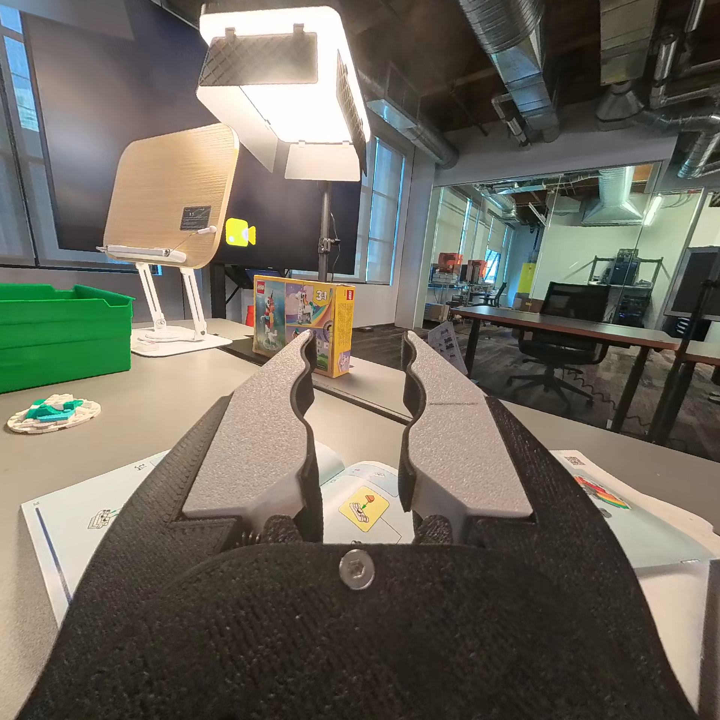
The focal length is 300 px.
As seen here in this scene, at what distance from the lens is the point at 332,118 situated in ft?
1.817

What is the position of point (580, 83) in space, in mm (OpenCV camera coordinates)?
(2447, -3072, 3355)

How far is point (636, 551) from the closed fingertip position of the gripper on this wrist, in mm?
219

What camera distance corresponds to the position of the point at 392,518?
0.608 ft

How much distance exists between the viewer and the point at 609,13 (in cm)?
216.6

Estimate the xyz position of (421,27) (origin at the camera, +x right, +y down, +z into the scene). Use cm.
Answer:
(58.0, -313.0, 284.1)

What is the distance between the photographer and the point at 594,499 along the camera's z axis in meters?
0.235

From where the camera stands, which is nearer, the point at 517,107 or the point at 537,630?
the point at 537,630

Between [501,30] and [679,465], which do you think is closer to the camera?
[679,465]

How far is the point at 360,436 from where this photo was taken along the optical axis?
310mm

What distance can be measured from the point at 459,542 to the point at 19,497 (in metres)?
0.286

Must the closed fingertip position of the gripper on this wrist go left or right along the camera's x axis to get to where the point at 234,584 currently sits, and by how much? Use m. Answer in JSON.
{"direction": "left", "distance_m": 0.020}

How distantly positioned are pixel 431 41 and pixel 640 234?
4085mm

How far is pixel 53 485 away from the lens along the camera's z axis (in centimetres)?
21.2

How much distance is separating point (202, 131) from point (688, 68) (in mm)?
4620

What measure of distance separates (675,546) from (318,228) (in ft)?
7.248

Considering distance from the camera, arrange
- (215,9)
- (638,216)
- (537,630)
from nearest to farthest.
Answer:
(537,630)
(215,9)
(638,216)

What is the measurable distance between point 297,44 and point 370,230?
187.00 inches

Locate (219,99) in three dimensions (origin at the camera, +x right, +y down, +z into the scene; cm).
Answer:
(-22.0, -41.0, 47.5)

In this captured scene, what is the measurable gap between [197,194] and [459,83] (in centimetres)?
436.2

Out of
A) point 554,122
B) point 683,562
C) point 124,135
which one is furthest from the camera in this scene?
point 554,122

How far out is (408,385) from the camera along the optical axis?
0.106m

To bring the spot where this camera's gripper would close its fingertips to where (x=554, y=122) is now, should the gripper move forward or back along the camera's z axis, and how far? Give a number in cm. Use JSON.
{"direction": "forward", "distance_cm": 330.3}

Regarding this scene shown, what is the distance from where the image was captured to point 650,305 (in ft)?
14.995

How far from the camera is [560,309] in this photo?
8.789 ft

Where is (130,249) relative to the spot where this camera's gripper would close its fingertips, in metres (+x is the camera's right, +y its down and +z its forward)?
(-0.406, -0.183, 0.381)

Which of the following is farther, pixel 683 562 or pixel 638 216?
pixel 638 216
